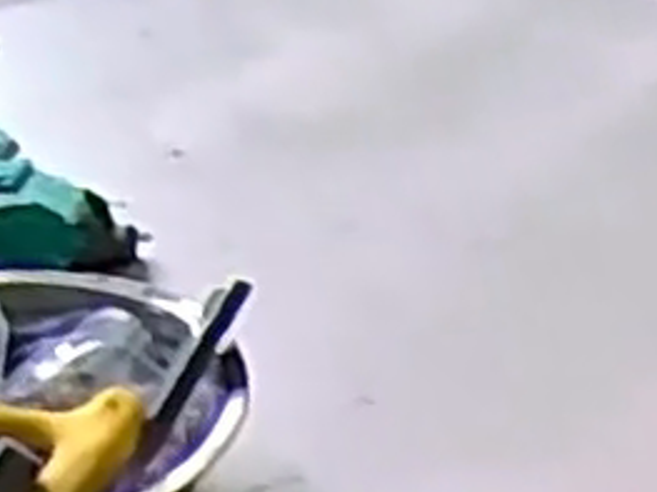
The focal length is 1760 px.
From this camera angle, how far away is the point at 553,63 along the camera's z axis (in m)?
1.072

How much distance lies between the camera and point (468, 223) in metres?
0.894

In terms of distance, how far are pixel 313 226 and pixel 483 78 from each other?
204 millimetres

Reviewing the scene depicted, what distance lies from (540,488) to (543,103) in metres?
0.358

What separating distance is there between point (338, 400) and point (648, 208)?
0.244 meters

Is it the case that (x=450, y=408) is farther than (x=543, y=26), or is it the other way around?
(x=543, y=26)

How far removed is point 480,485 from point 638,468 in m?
0.066

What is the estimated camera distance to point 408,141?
96.3 cm

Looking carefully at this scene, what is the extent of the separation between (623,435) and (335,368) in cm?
12.7

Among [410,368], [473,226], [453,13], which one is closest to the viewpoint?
[410,368]

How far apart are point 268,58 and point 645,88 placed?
0.223 metres

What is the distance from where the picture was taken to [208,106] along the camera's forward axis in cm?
100.1

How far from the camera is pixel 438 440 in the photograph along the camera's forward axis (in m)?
0.735

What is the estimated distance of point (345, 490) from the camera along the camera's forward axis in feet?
2.319

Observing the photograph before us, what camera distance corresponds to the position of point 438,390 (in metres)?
0.761

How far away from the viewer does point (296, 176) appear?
0.923 meters

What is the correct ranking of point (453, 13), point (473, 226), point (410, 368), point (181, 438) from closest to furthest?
point (181, 438), point (410, 368), point (473, 226), point (453, 13)

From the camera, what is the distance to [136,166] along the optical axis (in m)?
0.944

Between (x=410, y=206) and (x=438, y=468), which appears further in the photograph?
(x=410, y=206)

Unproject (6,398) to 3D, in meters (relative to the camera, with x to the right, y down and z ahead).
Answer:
(-0.119, 0.057, 0.661)

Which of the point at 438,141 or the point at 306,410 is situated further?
the point at 438,141

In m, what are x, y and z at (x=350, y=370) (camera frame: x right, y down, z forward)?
(0.010, 0.054, 0.762)

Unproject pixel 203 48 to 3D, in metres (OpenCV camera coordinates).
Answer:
(-0.073, -0.116, 1.054)
